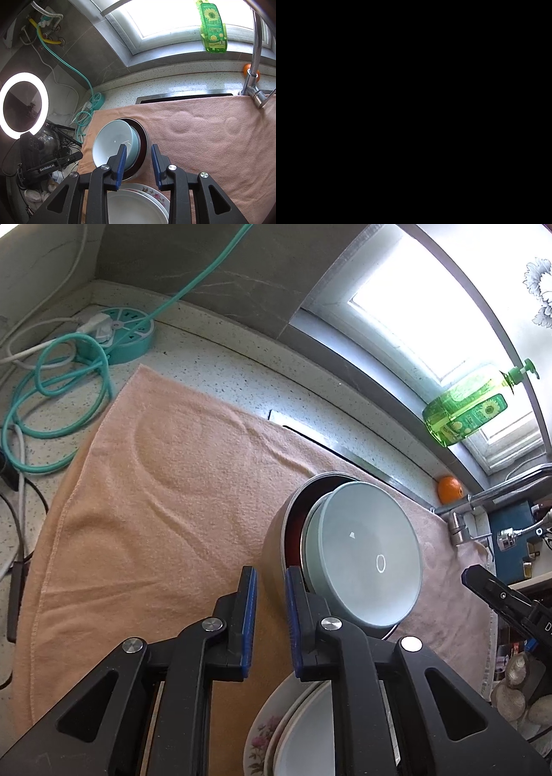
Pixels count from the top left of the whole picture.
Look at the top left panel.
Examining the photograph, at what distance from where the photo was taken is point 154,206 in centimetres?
14.5

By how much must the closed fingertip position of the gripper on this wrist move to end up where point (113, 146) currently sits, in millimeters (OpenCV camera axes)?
(-56, 21, 95)

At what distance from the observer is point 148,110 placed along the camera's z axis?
31.8 centimetres

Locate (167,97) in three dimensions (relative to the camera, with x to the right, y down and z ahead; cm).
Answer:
(9.8, -7.6, 34.9)

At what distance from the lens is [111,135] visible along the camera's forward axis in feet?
0.759

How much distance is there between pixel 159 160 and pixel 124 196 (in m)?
0.162

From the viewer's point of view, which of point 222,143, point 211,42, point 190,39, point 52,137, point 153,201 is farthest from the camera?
point 52,137

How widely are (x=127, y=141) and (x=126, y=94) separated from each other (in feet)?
1.010

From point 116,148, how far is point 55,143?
1.933 feet

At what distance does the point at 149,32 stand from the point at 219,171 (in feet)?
1.828

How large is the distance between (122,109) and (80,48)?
13.37 inches

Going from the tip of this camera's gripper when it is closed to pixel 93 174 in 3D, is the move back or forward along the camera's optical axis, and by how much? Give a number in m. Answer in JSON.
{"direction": "back", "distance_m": 0.060}

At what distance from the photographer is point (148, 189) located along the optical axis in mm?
186

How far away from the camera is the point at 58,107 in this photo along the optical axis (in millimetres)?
465

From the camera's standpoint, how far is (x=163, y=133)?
0.258 m

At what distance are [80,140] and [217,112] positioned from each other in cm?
56.8

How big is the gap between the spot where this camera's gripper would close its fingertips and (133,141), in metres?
0.053

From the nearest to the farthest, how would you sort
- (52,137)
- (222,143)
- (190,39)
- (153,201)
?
(153,201) < (222,143) < (190,39) < (52,137)

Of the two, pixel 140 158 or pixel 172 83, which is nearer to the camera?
pixel 140 158

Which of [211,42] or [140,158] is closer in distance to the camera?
[140,158]

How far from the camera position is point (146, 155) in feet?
0.587

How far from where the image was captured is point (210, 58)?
272 mm

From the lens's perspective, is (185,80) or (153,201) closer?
(153,201)

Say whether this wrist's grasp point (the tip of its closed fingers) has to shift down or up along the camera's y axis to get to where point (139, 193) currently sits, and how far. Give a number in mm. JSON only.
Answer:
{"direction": "down", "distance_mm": 102}

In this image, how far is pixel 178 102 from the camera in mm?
278

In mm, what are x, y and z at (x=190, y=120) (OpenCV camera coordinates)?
(128, 1, 240)

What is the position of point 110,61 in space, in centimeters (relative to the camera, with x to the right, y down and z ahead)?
(-12.2, -25.4, 40.2)
